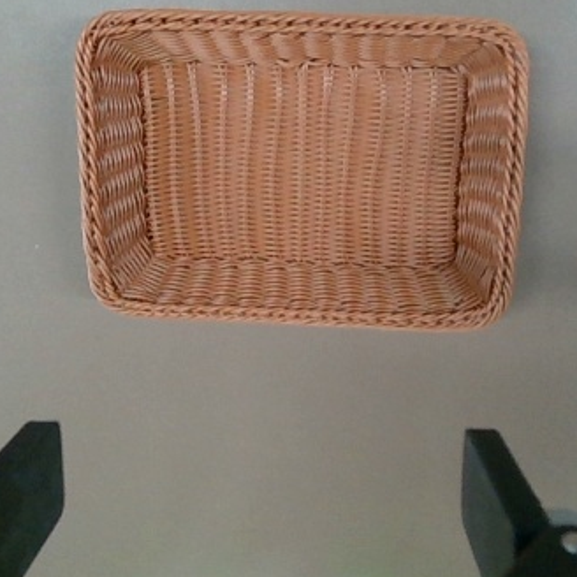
Report fingertip-to-basket @ (291, 166) range. Tell me briefly.
Answer:
About 0.437 metres from the basket @ (291, 166).
